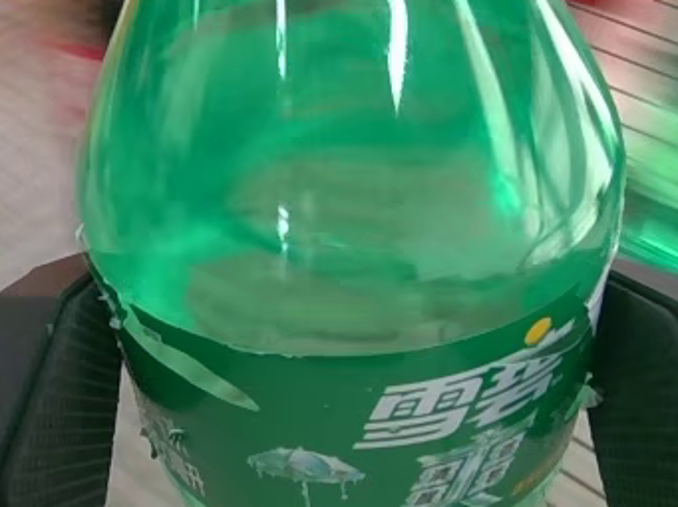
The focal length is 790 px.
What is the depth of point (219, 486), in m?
0.083
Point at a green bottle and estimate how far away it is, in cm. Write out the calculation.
Location: (392, 410)
Opposite edges: (84, 232), (617, 232)
Apparent size = 617 - 84 = 533 px
Physical size ~ 5.1 cm
Distance = focal length * physical size / apparent size = 790 * 5.1 / 533 = 7.6 cm
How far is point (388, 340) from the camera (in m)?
0.067
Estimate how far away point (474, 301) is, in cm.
6.8
